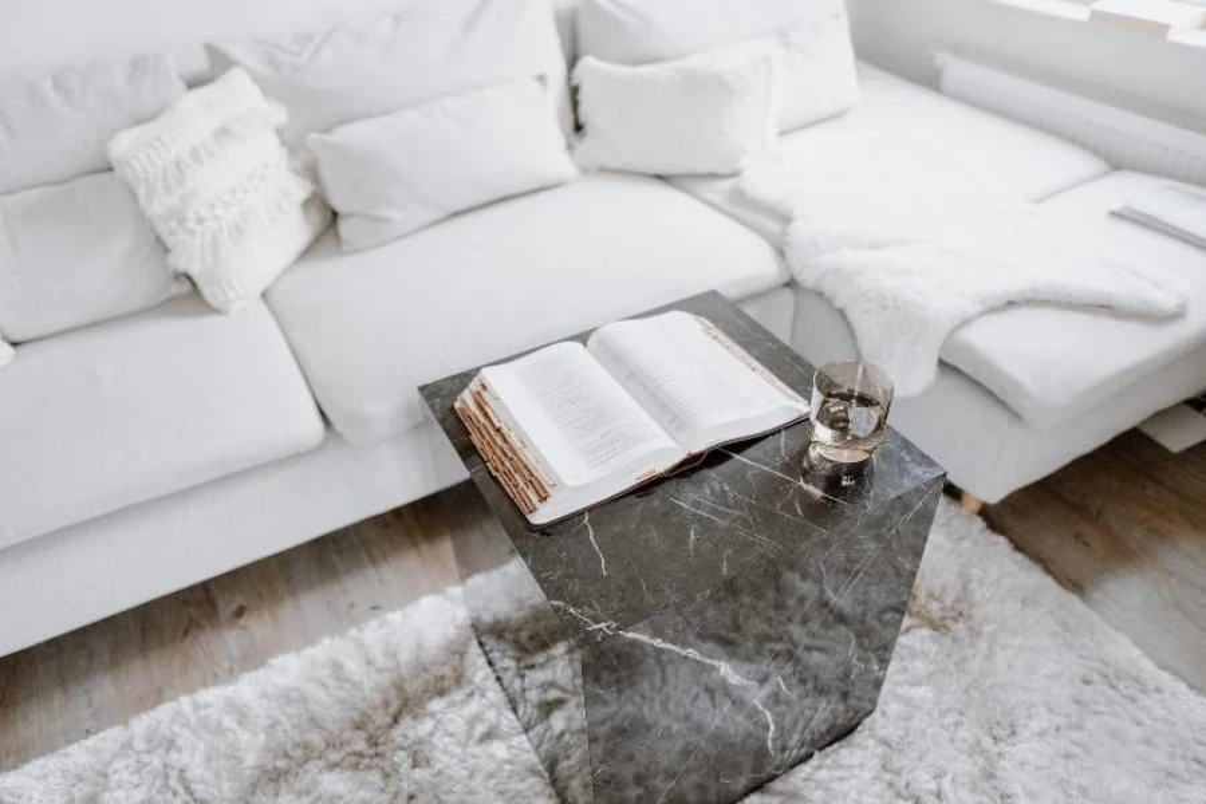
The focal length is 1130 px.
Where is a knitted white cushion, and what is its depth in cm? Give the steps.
Position in the image: (221, 189)
Edges: (181, 98), (264, 288)
Apparent size = √((264 − 181)² + (288 − 98)²) = 207 px
Physical size ≈ 34.5 cm
Distance from the camera = focal length × physical size / apparent size = 1130 × 34.5 / 207 = 188.3 cm
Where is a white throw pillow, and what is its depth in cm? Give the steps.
Position in the image: (440, 161)
Edges: (324, 193), (558, 126)
Apparent size = √((558 − 324)² + (193 − 126)²) = 243 px
Physical size ≈ 43.7 cm
Distance from the camera = focal length × physical size / apparent size = 1130 × 43.7 / 243 = 203.2 cm
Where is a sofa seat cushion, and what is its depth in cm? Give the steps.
Position in the image: (501, 290)
Edges: (296, 346), (739, 225)
Apparent size = √((739 − 296)² + (346 − 225)²) = 459 px
Physical size ≈ 77.9 cm
Distance from the camera = focal length × physical size / apparent size = 1130 × 77.9 / 459 = 191.8 cm
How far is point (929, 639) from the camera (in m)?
1.73
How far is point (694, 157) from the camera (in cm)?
221.0
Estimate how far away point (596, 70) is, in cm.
222.1
